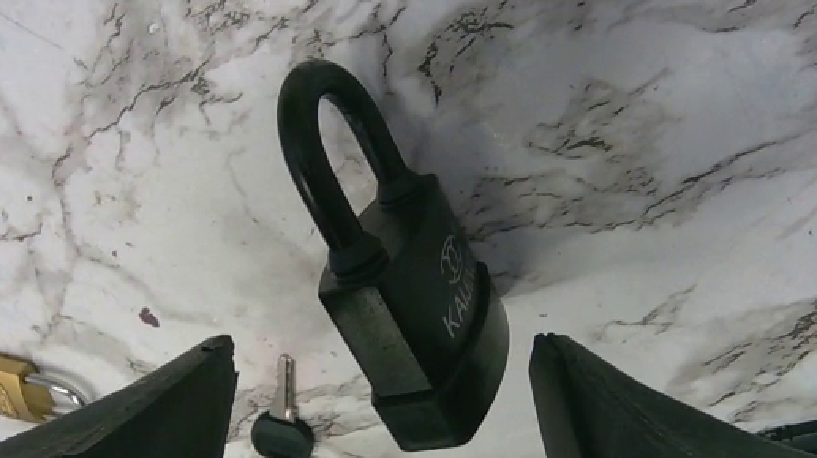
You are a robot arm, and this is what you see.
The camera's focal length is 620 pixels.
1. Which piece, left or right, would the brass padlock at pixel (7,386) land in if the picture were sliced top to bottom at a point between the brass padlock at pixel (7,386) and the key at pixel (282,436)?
left
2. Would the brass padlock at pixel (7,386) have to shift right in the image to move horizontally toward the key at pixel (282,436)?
yes
